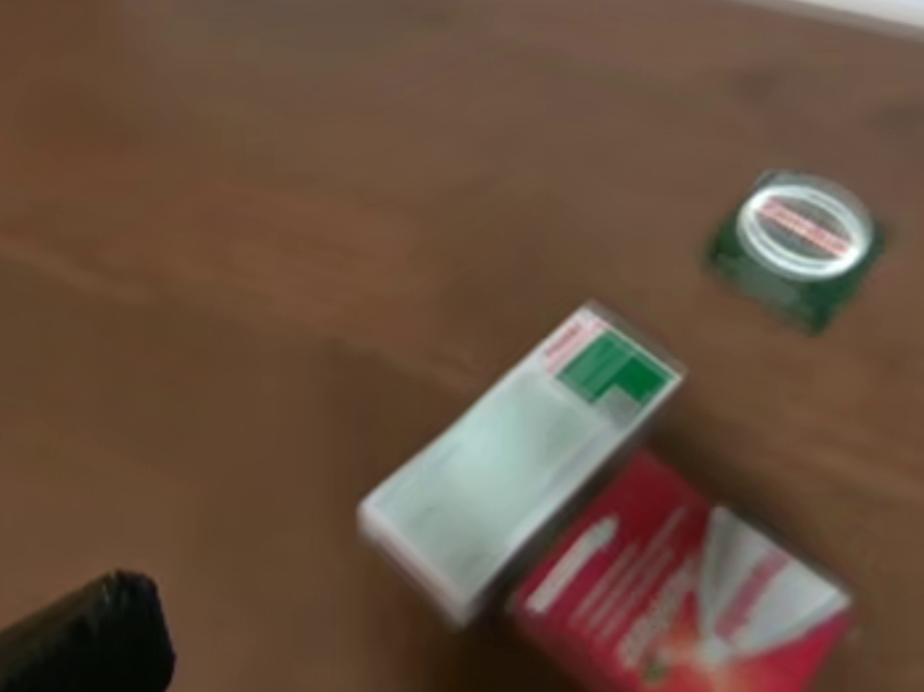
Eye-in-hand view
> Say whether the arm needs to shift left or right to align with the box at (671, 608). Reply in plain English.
To reach the box at (671, 608), the hand has to go right.
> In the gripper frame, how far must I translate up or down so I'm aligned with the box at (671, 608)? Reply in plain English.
The up/down move of the end effector in its own frame that lines it up with the box at (671, 608) is 13.3 cm down.
